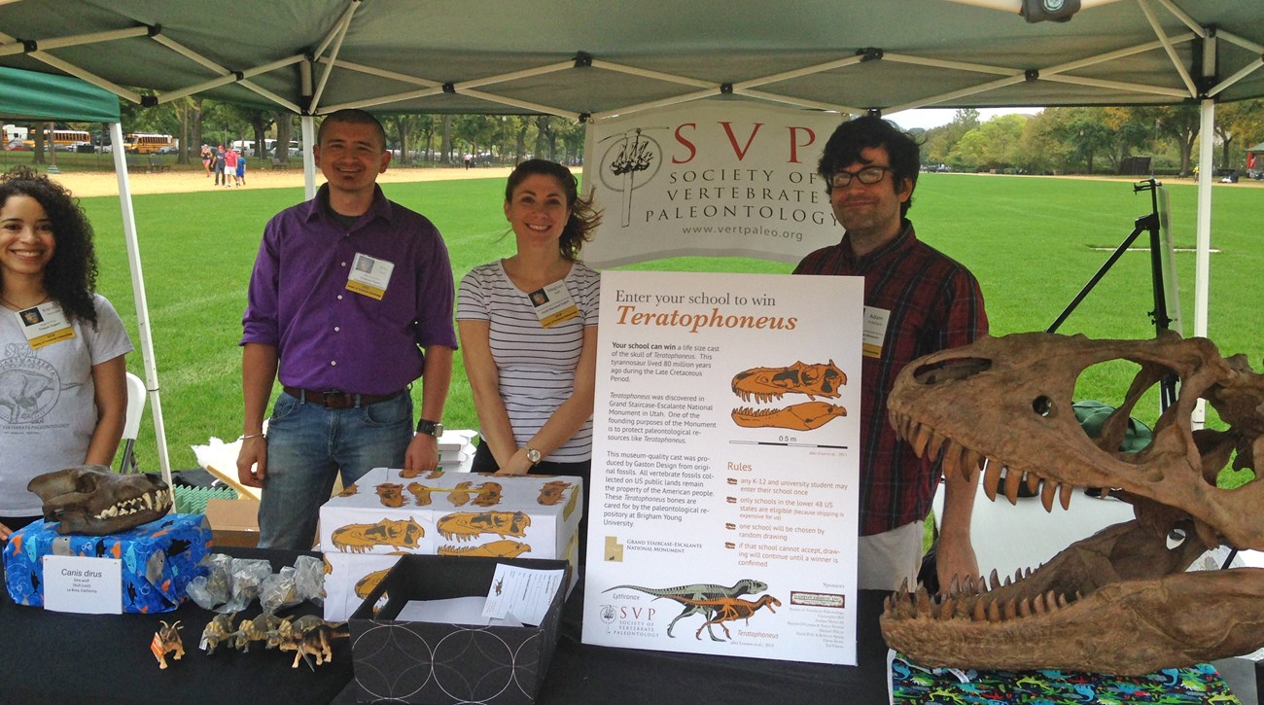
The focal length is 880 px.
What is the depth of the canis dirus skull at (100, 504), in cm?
167.1
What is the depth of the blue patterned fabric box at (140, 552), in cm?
166.4
